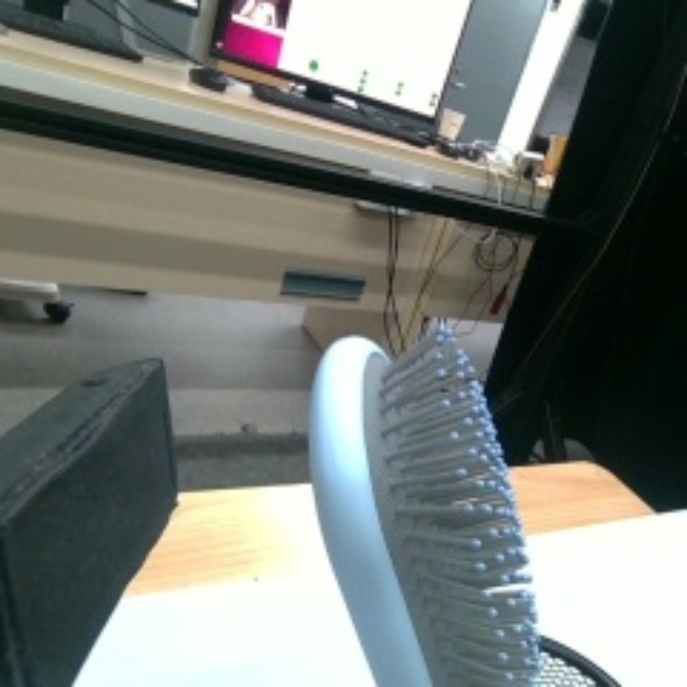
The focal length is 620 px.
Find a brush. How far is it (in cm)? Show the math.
Location: (407, 468)
Edge pixels: (320, 530), (512, 498)
Span in pixels = sqrt((512 - 320)^2 + (530 - 498)^2) = 195 px
Actual span ≈ 4.1 cm
Distance from the camera = focal length * actual span / span in pixels = 620 * 4.1 / 195 = 13.0 cm
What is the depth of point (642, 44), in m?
1.20
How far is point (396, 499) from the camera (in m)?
0.13
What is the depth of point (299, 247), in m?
1.42
